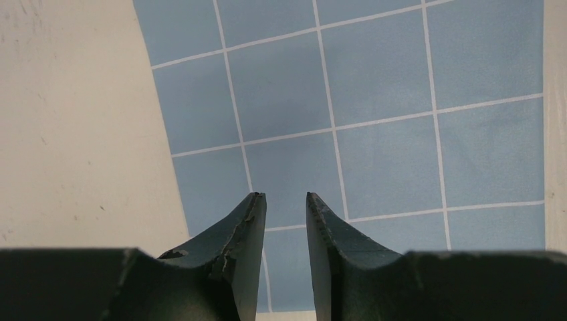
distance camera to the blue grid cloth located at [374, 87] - 238 millimeters
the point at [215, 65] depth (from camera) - 254 millimeters
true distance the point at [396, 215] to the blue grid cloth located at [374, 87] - 112 millimeters
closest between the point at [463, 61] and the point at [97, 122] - the point at [463, 61]
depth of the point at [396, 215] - 248 millimeters
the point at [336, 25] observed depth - 237 millimeters
